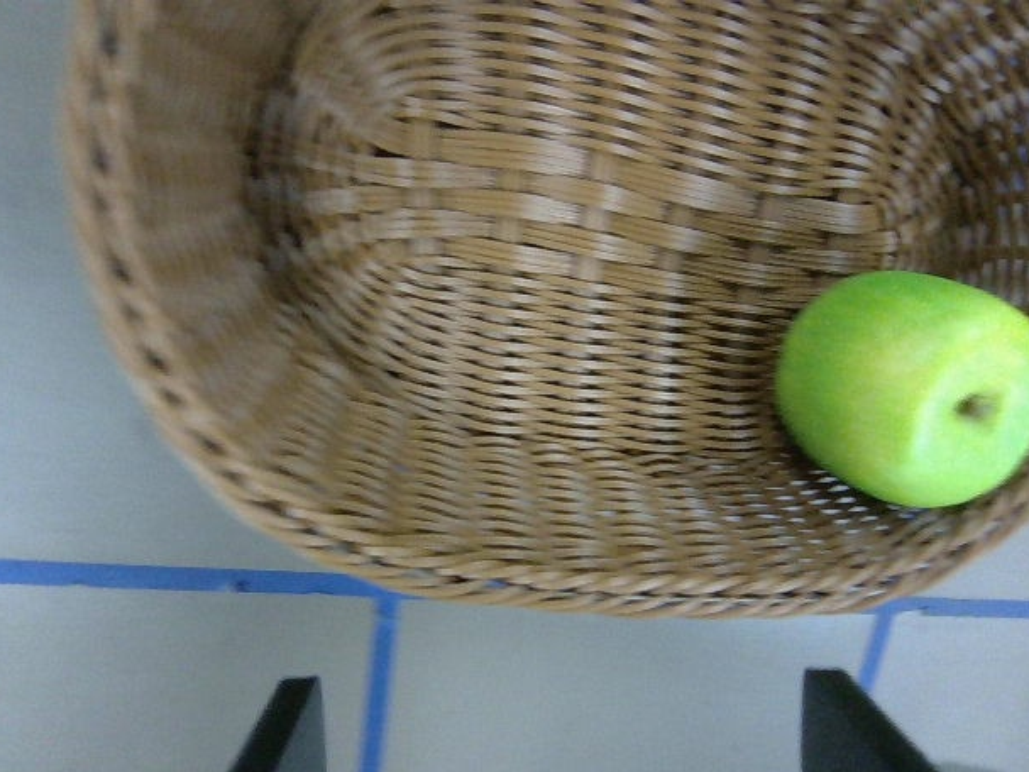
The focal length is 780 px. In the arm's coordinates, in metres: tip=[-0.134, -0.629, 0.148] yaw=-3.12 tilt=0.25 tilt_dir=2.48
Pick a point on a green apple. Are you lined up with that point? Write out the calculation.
Green apple: at (907, 381)
Going straight down, the gripper lands at: (474, 504)
Gap right in the image ≈ 0.140 m
Gap up in the image ≈ 0.040 m
Image right, in the arm's axes = (cos(yaw), sin(yaw)) = (cos(-3.12), sin(-3.12)) = (-1.000, -0.022)
Image up, in the arm's axes = (-sin(yaw), cos(yaw)) = (0.022, -1.000)
Move = gap right * image right + gap up * image up = 0.140 * (-1.000, -0.022) + 0.040 * (0.022, -1.000) = (-0.139, -0.043) m
Target = tip + move = (-0.134, -0.629) + (-0.139, -0.043) = (-0.273, -0.672) m
Length of the move = sqrt((-0.139)^2 + (-0.043)^2) = 0.145 m
Lined up (within 0.02 m)? 0.145 >= 0.02, so no
